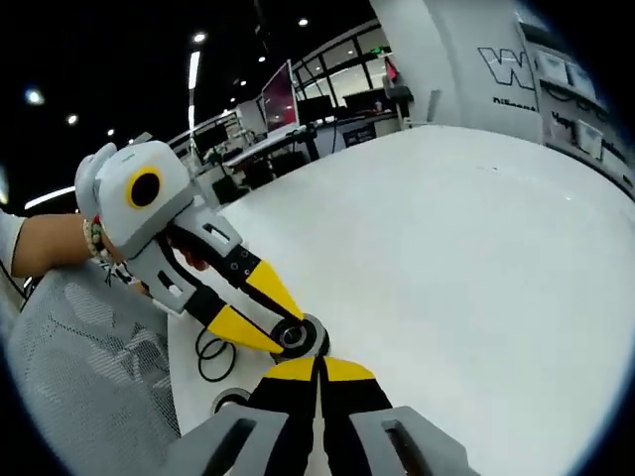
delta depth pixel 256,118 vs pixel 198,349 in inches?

142.8 in.

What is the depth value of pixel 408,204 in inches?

9.5 in.

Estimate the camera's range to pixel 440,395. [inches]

3.4 in.

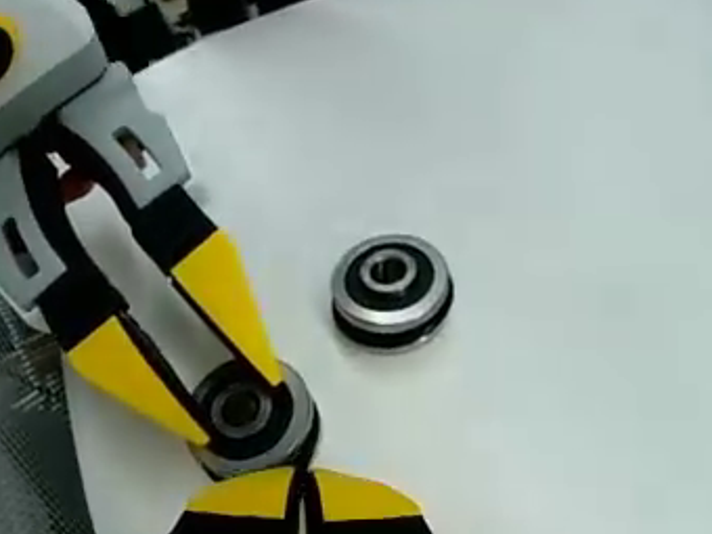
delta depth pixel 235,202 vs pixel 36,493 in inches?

3.7 in.

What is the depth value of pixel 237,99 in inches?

12.2 in.

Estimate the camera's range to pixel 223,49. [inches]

16.4 in.

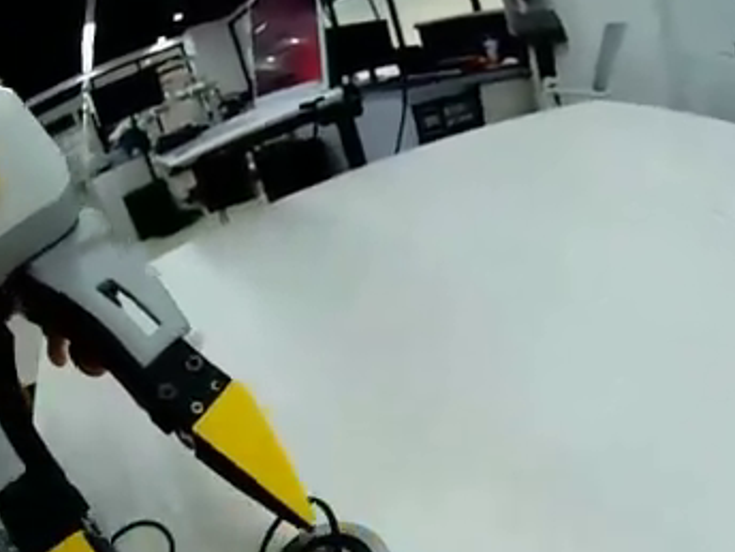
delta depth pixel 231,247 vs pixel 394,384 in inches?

9.4 in.

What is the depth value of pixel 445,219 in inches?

15.1 in.

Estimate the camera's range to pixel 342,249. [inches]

14.8 in.

